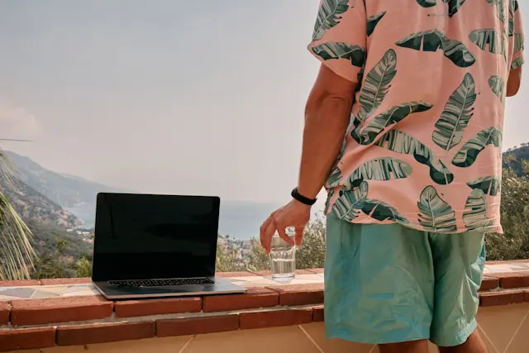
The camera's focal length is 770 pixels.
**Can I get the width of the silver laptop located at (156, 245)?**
34 cm.

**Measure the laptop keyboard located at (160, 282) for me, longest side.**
28 cm.

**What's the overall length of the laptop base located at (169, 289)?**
38 cm.

